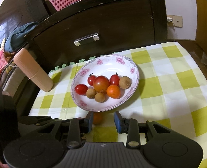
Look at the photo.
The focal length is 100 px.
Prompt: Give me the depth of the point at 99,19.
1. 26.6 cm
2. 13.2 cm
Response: 1

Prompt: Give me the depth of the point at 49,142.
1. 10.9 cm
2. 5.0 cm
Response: 2

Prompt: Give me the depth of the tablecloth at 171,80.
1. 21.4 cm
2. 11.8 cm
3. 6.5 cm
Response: 1

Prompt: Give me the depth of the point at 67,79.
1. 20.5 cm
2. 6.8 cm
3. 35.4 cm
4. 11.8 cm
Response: 3

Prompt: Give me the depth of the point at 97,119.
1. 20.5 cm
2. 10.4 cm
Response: 1

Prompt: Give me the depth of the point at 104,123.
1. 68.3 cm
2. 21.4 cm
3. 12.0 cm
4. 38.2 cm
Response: 2

